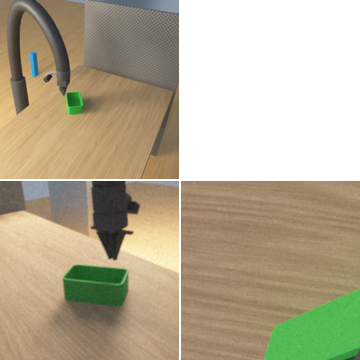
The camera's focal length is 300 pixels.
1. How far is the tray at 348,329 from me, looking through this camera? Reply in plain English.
In camera coordinates, the tray at 348,329 has a depth of 13.8 centimeters.
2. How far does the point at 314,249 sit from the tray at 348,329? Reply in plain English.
The point at 314,249 lies at a distance from the tray at 348,329 of about 4.7 centimeters.
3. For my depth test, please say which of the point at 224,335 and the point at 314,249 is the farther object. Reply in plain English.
Comparing how far the point at 224,335 and the point at 314,249 are from the camera, the farther is the point at 224,335.
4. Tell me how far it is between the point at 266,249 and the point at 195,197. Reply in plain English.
The straight-line distance between the point at 266,249 and the point at 195,197 is 4.9 centimeters.
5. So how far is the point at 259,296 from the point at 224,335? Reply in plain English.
The point at 259,296 and the point at 224,335 are 4.3 centimeters apart.
